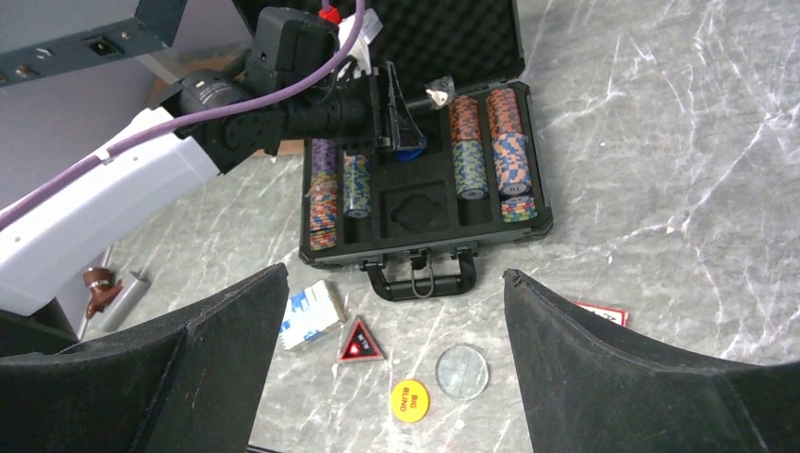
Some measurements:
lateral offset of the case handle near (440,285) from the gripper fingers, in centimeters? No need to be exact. 5 cm right.
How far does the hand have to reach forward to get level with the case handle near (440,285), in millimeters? 193 mm.
